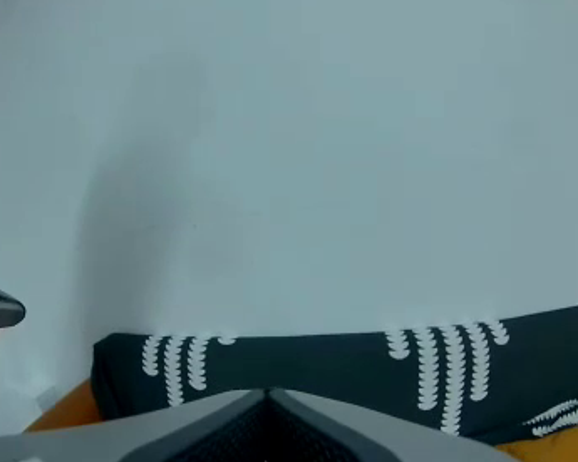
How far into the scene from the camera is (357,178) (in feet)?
1.691

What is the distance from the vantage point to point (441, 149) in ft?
1.632

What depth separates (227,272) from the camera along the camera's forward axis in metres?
0.550

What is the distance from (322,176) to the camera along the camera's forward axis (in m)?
0.521

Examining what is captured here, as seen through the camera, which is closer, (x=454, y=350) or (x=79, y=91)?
(x=454, y=350)

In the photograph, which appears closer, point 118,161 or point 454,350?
point 454,350

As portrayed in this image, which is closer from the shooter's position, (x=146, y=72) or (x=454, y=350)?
(x=454, y=350)

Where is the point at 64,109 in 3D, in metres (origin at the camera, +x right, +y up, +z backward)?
(-0.617, 0.369, -0.541)

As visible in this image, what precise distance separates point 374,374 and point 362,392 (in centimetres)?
4.7

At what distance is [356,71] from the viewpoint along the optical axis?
1.630 ft

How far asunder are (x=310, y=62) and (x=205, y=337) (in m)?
0.664

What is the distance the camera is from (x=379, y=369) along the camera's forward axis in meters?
0.470

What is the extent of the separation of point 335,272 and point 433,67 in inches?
19.67

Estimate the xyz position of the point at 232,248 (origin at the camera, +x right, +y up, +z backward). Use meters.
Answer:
(-0.125, -0.037, -0.545)

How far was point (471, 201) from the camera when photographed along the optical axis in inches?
19.70

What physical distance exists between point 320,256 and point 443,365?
361mm

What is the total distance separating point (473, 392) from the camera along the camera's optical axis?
0.433 m

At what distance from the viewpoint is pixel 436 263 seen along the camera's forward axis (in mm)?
516

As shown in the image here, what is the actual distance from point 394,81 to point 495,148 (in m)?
0.267

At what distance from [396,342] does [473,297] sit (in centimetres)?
22.3

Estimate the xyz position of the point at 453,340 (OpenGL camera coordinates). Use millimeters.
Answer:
(368, -230, -476)
